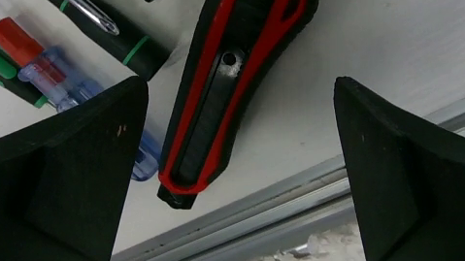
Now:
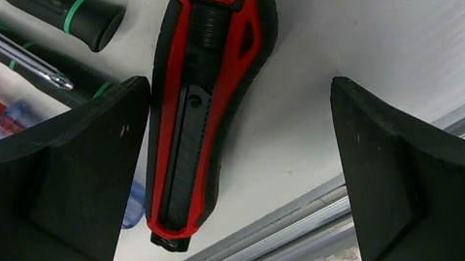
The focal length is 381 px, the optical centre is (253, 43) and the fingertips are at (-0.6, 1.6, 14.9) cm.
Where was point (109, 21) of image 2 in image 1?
out of view
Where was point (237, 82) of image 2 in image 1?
[275, 44]
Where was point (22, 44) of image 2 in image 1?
out of view
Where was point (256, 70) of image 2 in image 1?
[294, 34]
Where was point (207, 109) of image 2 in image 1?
[240, 67]
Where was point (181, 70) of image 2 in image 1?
[224, 26]
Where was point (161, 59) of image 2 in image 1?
[208, 14]
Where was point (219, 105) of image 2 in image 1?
[254, 64]
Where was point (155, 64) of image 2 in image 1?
[201, 18]
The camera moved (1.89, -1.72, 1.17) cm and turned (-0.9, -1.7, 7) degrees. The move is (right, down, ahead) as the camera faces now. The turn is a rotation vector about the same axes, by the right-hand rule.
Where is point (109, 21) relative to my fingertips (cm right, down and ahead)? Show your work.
Match in image 1: out of view, so can't triangulate
Depth ~ 13.7 cm
Right of the camera = (x - centre x) * depth / focal length = (109 - 253) * 13.7 / 381 = -5.2 cm
Down from the camera = (y - centre y) * depth / focal length = (21 - 43) * 13.7 / 381 = -0.8 cm
From the fingertips = (right, down, depth) - fingertips = (-5.2, -0.8, 13.7) - (-0.6, 1.6, 14.9) = (-4.6, -2.4, -1.2) cm
Would the fingertips close on that exact spot? no
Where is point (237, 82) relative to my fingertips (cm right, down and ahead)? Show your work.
Match in image 1: (275, 44)
Lens distortion: small
Corrected for the turn = (275, 44) rotated by (0.9, 1.7, -7) degrees = (286, 35)
Parallax in x = 286 - 237 = 49 px
Pixels from centre = 286 - 253 = 33 px
Depth = (focal length * move right - pixels from centre * move ahead) / parallax = (381 * 1.89 - 33 * 1.17) / 49 = (720.09 - 38.61) / 49 = 681.48 / 49 = 13.9 cm
Right of the camera = (x - centre x) * depth / focal length = (237 - 253) * 13.9 / 381 = -0.6 cm
Down from the camera = (y - centre y) * depth / focal length = (82 - 43) * 13.9 / 381 = 1.4 cm
From the fingertips = (right, down, depth) - fingertips = (-0.6, 1.4, 13.9) - (-0.6, 1.6, 14.9) = (0.0, -0.2, -1.0) cm
Would the fingertips close on that exact spot? yes
